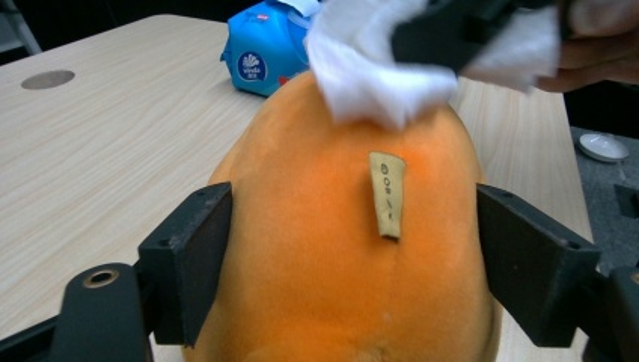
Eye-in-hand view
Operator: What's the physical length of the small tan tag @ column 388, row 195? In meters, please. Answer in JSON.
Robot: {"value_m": 0.019}
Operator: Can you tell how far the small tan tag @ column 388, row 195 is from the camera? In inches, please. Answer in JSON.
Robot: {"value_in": 2.9}
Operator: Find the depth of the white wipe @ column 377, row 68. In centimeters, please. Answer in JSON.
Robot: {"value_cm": 8.1}
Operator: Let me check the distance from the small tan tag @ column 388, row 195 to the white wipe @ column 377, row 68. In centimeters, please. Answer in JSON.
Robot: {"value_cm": 3.2}
